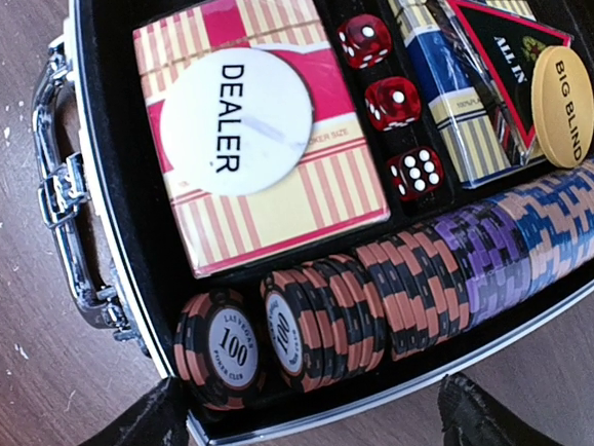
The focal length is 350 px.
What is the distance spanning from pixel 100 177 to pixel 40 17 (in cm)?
12.1

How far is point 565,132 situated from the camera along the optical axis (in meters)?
0.10

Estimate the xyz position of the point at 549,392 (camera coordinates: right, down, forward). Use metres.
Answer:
(0.136, 0.094, 0.139)

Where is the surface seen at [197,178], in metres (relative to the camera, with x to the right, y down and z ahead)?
(-0.030, -0.013, 0.102)

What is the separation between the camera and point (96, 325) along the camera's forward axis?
113 mm

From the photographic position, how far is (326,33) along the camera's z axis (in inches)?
4.13

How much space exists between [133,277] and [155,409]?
3.7 centimetres

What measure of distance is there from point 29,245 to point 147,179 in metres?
0.08

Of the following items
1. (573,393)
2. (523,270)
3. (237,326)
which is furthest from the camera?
(573,393)

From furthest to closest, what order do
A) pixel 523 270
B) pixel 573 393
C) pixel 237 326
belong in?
pixel 573 393
pixel 237 326
pixel 523 270

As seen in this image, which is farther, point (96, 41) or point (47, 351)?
point (47, 351)

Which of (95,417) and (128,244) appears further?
(95,417)

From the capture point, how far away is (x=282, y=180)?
10.4 cm

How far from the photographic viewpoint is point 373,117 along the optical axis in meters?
0.12

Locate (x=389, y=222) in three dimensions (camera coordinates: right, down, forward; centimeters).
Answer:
(3.0, 0.0, 11.2)

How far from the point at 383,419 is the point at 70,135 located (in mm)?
184

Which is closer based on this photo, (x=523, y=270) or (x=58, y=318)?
(x=523, y=270)

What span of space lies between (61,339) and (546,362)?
23.7 cm

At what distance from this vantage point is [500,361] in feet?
0.45

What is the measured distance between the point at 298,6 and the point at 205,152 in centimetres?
5.9

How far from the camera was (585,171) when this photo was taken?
3.90 inches

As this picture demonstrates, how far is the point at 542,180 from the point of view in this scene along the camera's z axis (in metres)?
0.10

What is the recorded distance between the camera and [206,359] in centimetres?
9.1
